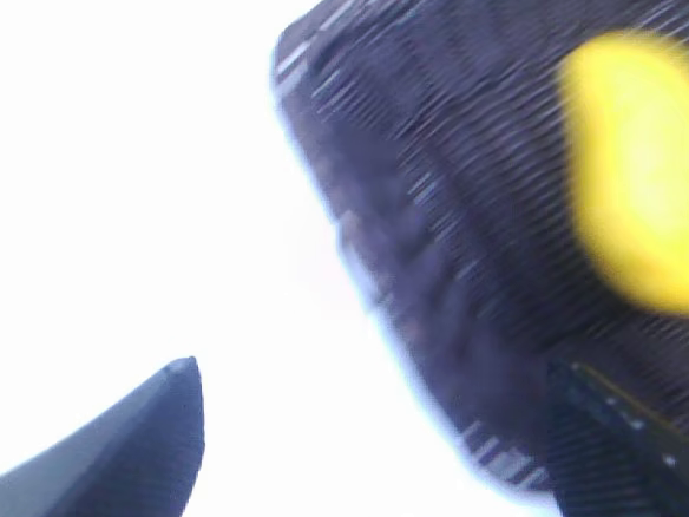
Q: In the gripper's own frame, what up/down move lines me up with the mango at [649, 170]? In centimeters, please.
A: It's 2.2 centimeters up.
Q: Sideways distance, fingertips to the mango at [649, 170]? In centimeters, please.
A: Close to 10.6 centimeters right.
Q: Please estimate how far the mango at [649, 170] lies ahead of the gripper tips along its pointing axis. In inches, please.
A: Approx. 4.6 inches.
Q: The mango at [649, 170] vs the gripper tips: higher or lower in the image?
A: In the image, the mango at [649, 170] appears higher than the gripper tips.
